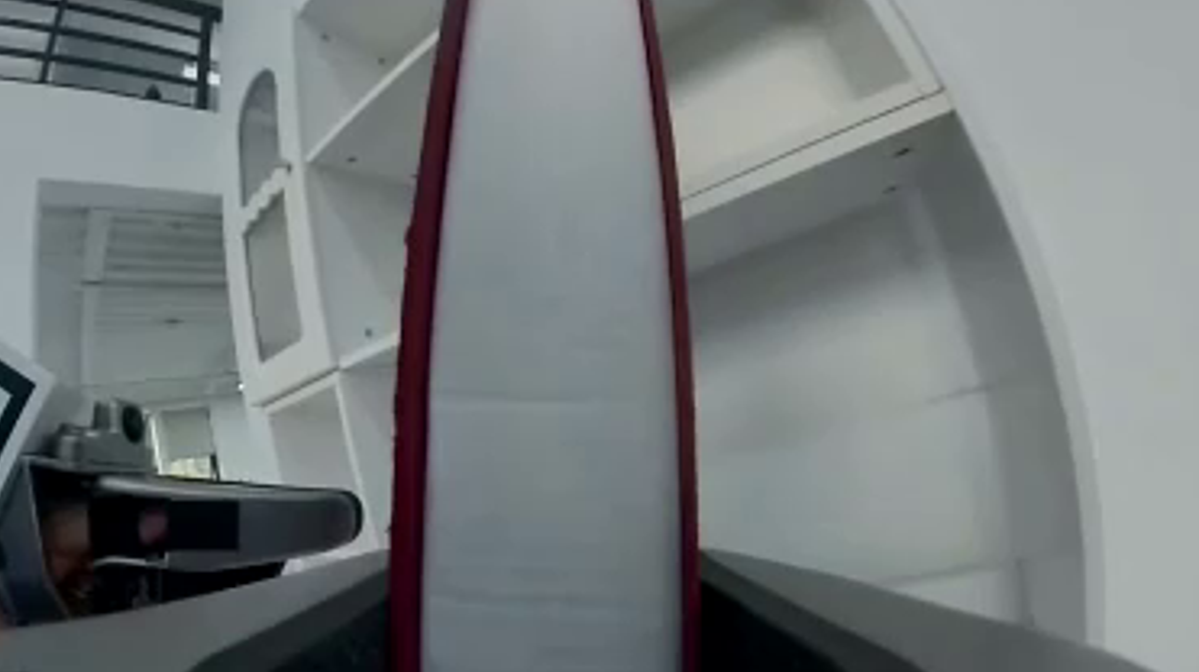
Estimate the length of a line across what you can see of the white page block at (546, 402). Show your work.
Actual size: about 4.4 cm
Endpoints: (431, 402), (673, 402)
Apparent size = 673 - 431 = 242 px
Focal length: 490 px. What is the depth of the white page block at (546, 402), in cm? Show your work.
Distance from the camera = focal length * actual size / apparent size = 490 * 4.4 / 242 = 8.9 cm
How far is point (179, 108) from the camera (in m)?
1.847
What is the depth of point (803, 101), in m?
0.528
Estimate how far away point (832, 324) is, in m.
0.540
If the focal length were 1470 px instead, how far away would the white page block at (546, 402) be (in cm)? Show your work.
Distance from the camera = focal length * actual size / apparent size = 1470 * 4.4 / 242 = 26.7 cm
